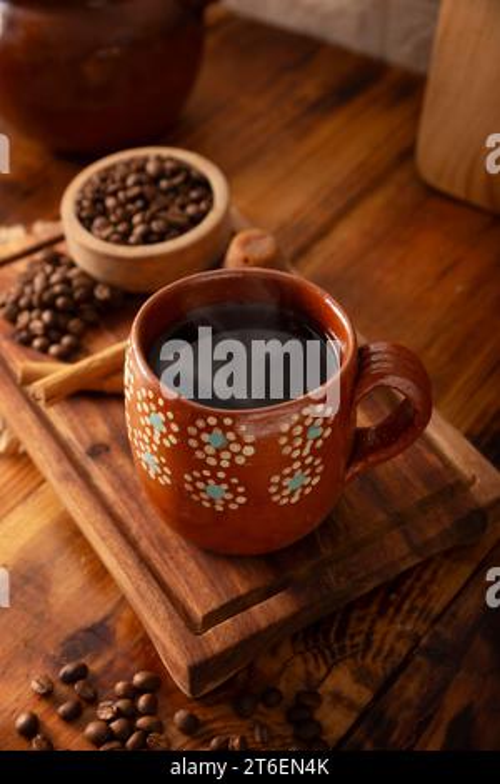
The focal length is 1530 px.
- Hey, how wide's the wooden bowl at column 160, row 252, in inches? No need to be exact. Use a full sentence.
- The true width of the wooden bowl at column 160, row 252 is 3 in.
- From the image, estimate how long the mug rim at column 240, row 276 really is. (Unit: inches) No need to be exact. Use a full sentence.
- End to end, the mug rim at column 240, row 276 spans about 4 in.
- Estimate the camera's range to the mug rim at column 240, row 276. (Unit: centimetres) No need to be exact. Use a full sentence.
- From where the picture was taken, the mug rim at column 240, row 276 is about 62 cm away.
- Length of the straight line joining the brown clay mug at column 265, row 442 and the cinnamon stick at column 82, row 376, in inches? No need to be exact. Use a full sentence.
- A straight line from the brown clay mug at column 265, row 442 to the cinnamon stick at column 82, row 376 would be 5 in long.
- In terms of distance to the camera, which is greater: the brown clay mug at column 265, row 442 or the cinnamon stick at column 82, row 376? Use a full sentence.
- Looking at the brown clay mug at column 265, row 442 and the cinnamon stick at column 82, row 376, the one further back is the cinnamon stick.
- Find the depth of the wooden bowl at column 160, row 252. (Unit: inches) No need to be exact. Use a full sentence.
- The camera is separated from the wooden bowl at column 160, row 252 by 28 in.
